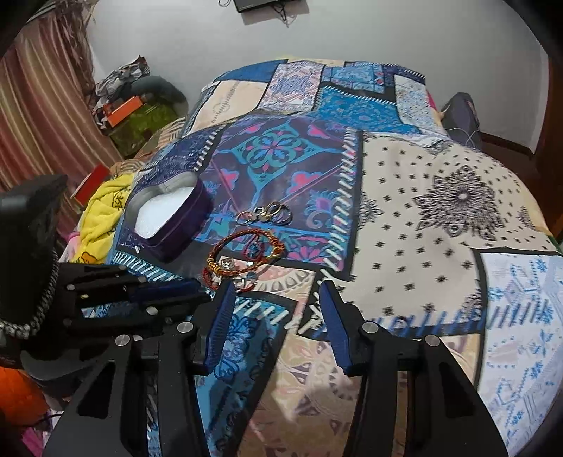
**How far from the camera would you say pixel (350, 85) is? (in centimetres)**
50.2

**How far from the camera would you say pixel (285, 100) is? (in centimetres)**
52.4

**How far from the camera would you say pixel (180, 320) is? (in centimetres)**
13.2

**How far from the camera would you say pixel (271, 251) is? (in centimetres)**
18.5

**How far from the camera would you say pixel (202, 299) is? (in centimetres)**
15.0

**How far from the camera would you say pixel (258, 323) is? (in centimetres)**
14.2

